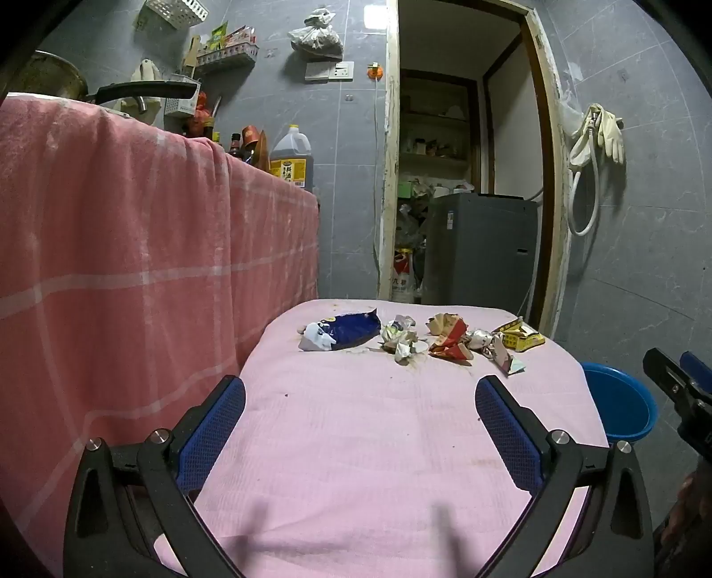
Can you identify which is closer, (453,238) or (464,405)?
(464,405)

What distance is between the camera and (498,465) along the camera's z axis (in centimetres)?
15.6

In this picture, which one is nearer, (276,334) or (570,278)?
(276,334)

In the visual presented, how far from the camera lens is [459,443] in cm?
18.4

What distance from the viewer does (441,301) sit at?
4.680 ft

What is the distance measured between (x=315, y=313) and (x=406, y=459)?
32.2cm

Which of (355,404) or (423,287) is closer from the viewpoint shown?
(355,404)

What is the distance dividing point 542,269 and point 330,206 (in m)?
0.909

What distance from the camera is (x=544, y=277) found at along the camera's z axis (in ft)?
3.157

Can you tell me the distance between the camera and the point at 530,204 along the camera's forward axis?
118.2 centimetres

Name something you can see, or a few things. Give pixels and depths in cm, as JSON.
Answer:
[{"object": "open doorway", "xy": [463, 178], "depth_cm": 198.5}, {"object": "red wrapper", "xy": [450, 340], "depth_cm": 30.9}, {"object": "blue wrapper", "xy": [343, 334], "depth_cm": 33.6}, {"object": "yellow packet", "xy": [521, 336], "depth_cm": 33.0}, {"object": "pink-covered table", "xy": [356, 445], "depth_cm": 19.0}, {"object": "pink checked cloth", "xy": [134, 245], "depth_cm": 14.3}]

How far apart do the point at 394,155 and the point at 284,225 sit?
1.776 ft

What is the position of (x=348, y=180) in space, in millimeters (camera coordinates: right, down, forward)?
(-30, -393, 835)

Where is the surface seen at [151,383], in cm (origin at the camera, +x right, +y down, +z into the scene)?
(-16.5, 6.7, 16.4)

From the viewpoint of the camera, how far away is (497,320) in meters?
0.466

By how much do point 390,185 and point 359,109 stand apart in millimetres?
300

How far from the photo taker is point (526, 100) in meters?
1.091

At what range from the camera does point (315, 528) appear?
0.384 ft
